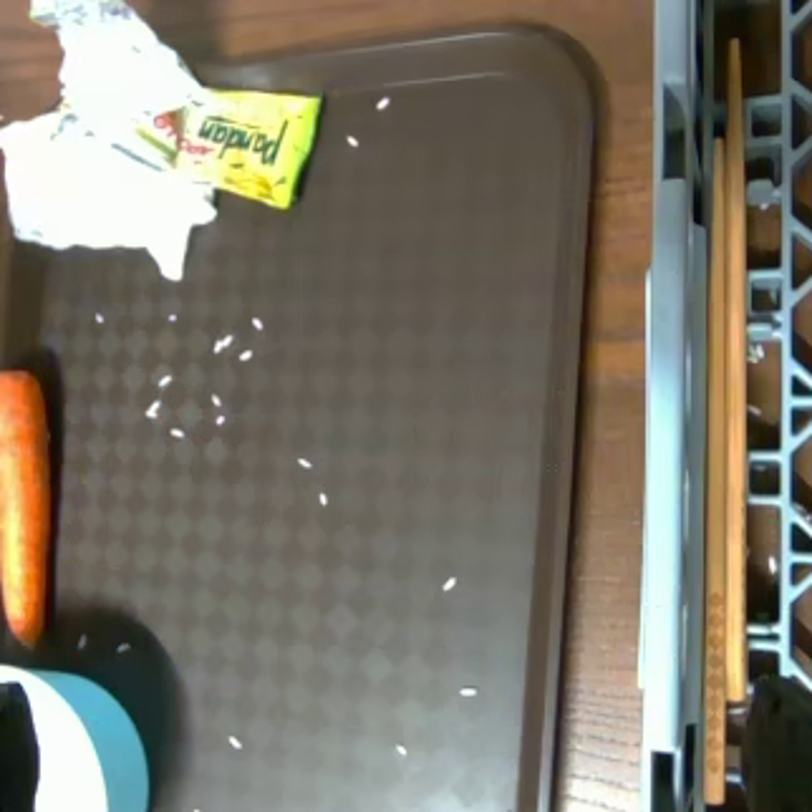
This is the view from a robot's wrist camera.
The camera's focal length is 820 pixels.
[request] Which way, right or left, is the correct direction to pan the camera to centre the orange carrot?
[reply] left
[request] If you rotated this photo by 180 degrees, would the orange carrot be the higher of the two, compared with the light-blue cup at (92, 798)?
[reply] no
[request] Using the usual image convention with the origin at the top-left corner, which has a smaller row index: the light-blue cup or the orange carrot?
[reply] the orange carrot
